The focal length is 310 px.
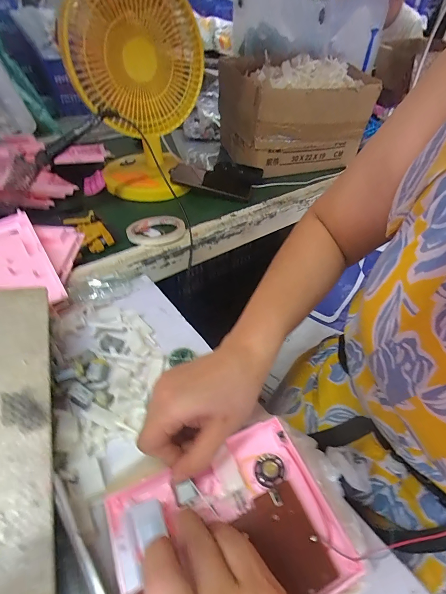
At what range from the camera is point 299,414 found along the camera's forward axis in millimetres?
397

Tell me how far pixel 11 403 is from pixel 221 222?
43.0 cm

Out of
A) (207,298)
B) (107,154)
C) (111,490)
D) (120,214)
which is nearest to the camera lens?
(111,490)

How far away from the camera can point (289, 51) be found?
1.18m

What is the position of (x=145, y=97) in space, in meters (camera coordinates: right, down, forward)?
(-0.131, -0.340, 0.580)

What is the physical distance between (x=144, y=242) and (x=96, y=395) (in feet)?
0.92

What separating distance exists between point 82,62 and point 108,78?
51 mm

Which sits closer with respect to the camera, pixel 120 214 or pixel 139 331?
pixel 139 331

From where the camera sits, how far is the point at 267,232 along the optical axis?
65.2cm

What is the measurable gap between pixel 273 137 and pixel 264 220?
0.657 feet

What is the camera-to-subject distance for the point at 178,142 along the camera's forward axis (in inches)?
36.75

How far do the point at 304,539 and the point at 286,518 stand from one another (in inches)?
0.74

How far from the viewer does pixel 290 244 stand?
0.36 m

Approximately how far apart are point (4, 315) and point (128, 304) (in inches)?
5.87

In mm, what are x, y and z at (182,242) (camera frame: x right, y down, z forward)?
(-66, -89, 546)

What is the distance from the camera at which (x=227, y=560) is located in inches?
6.62

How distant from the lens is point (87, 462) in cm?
29.1

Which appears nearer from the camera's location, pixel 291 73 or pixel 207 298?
pixel 291 73

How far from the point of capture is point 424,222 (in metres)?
0.22

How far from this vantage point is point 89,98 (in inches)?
21.52

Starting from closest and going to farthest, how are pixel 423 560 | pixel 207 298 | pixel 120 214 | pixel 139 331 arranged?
pixel 423 560 → pixel 139 331 → pixel 120 214 → pixel 207 298

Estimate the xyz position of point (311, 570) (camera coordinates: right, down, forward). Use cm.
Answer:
(6.6, 20.4, 21.2)

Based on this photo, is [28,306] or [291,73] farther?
[291,73]
